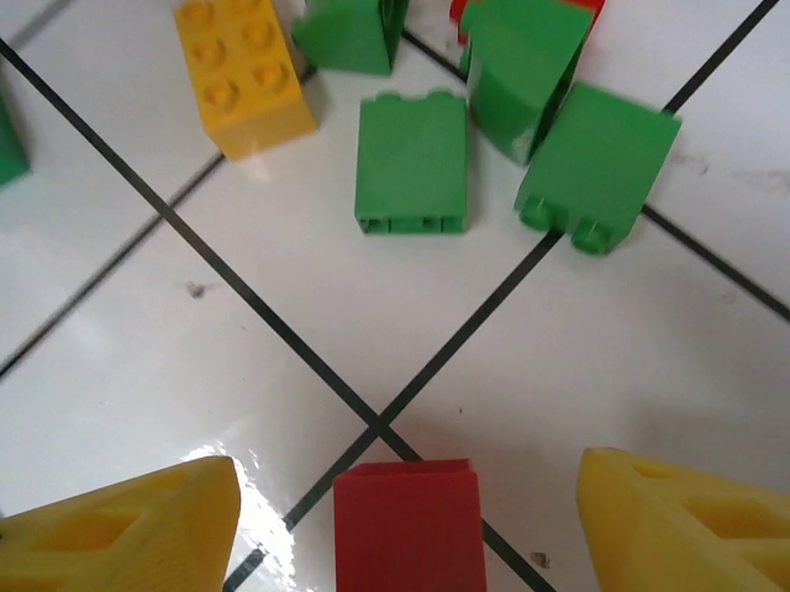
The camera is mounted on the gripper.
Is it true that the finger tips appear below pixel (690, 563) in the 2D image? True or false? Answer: False.
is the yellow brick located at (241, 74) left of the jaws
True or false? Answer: true
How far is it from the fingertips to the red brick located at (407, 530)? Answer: I'd put it at 0.6 in.
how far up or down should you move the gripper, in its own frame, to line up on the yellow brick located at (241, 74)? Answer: Move 2.7 in up.
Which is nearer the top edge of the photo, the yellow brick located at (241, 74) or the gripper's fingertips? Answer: The yellow brick located at (241, 74) is closer to the top edge than the gripper's fingertips.
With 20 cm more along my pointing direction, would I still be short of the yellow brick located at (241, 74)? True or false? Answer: false
